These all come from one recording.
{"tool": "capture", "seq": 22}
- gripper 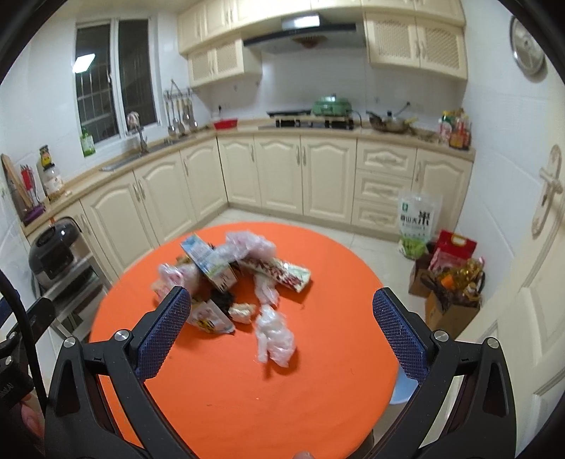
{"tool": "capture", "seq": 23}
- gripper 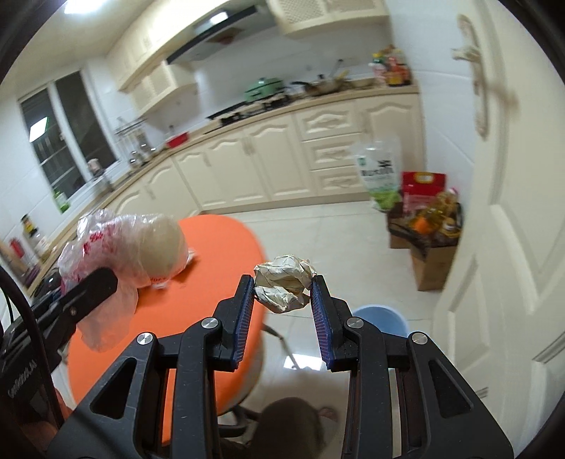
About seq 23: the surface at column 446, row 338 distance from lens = 0.48 meters.
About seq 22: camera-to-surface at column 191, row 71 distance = 1.75 meters.
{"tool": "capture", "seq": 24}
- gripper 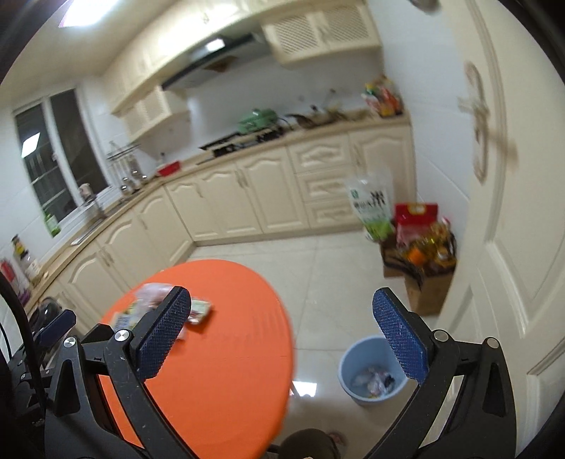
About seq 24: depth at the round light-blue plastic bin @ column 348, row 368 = 0.64 meters.
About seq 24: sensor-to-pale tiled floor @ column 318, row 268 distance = 1.39 meters.
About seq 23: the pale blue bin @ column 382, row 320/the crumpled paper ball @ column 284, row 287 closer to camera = The crumpled paper ball.
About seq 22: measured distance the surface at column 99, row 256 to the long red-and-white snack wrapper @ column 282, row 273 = 1.31 meters.
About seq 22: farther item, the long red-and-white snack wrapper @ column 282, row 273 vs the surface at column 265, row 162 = The surface at column 265, row 162.
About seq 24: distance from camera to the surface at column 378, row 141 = 1.17 meters.
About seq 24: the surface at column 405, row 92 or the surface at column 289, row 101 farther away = The surface at column 289, row 101.
